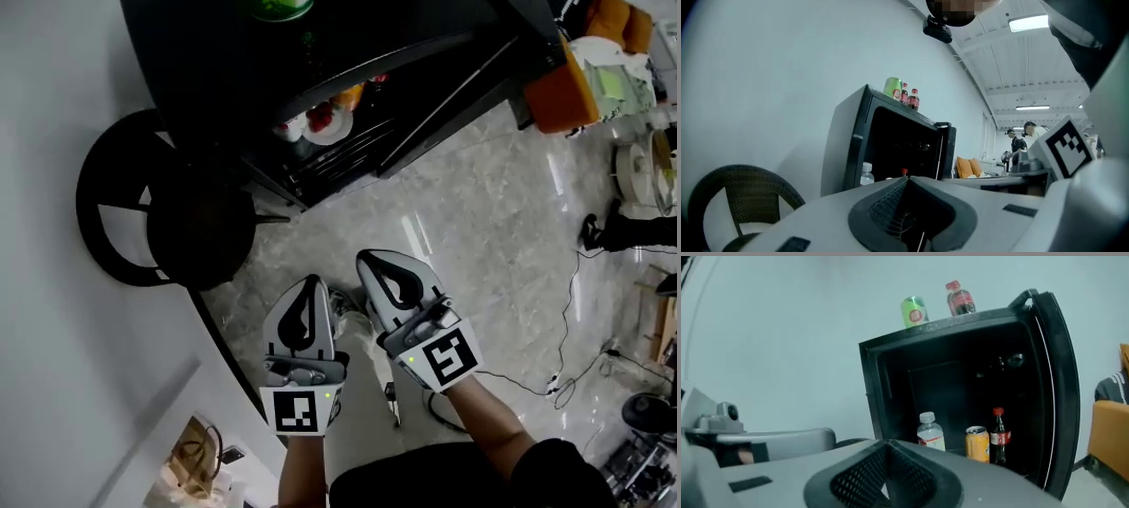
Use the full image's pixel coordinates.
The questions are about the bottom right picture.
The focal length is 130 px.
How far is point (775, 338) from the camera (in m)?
0.584
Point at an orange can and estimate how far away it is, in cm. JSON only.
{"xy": [978, 445], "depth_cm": 26.6}
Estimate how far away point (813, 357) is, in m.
0.810
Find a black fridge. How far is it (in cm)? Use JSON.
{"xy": [875, 387], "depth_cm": 25.5}
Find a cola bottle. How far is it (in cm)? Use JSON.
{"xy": [1001, 436], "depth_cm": 25.8}
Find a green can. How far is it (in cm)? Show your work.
Pixel: (914, 310)
Endpoints: (902, 314), (926, 308)
Apparent size = sqrt((926 - 902)**2 + (314 - 308)**2) = 25 px
Physical size ~ 6.1 cm
Distance from the camera = focal length * physical size / apparent size = 130 * 6.1 / 25 = 31.7 cm
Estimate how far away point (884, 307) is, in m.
0.859
